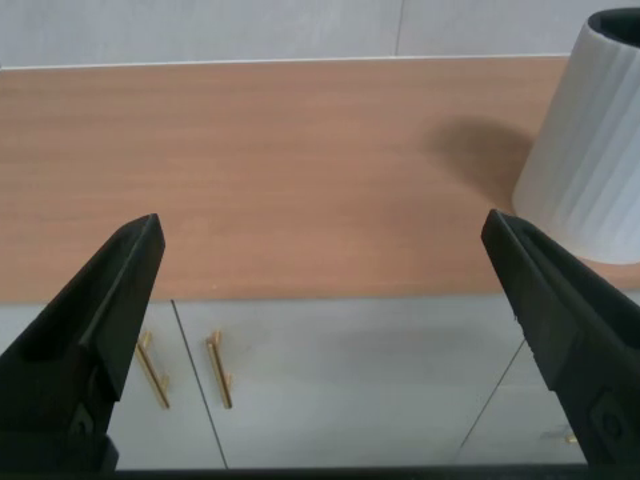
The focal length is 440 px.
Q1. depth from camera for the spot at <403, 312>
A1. Roughly 44.5 cm from the viewpoint.

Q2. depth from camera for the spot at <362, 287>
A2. Roughly 42.6 cm from the viewpoint.

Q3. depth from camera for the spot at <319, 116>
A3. Roughly 66.6 cm from the viewpoint.

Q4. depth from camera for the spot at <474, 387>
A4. Roughly 61.1 cm from the viewpoint.

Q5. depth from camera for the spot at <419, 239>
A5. Roughly 47.4 cm from the viewpoint.

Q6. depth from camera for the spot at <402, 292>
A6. Roughly 42.2 cm from the viewpoint.

